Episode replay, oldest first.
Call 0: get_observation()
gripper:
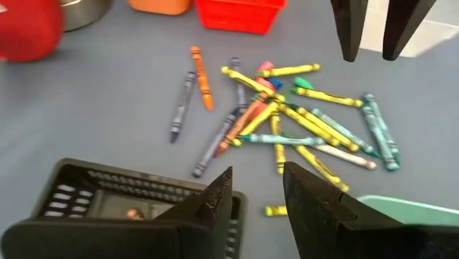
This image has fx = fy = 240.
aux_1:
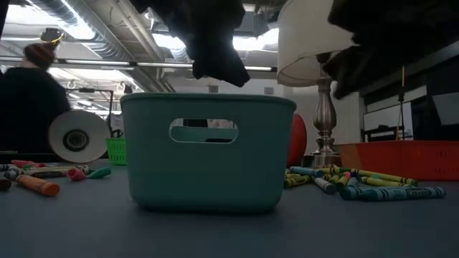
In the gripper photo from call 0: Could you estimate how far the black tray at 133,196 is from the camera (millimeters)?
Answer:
228 millimetres.
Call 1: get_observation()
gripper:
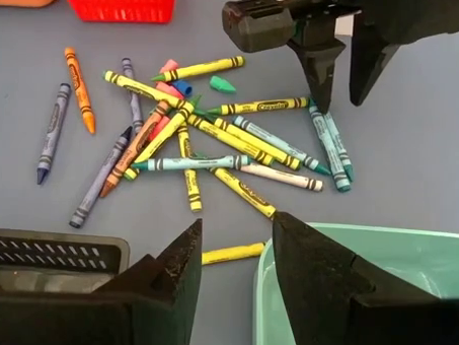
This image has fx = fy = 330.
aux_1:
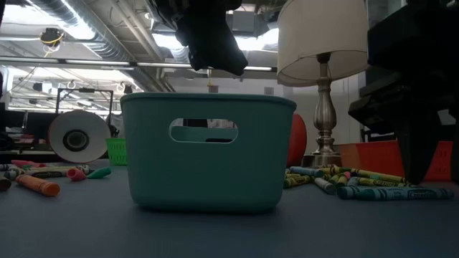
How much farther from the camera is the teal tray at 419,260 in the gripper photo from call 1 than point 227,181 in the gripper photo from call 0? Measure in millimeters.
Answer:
152 millimetres.
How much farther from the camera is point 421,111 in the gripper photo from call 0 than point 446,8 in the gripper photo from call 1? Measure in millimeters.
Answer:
118 millimetres.
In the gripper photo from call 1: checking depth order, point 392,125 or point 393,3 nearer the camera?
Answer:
Point 393,3.
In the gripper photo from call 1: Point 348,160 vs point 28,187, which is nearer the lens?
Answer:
Point 28,187.
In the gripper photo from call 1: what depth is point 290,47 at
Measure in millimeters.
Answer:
235 millimetres.
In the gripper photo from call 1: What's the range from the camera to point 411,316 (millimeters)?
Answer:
44 millimetres.
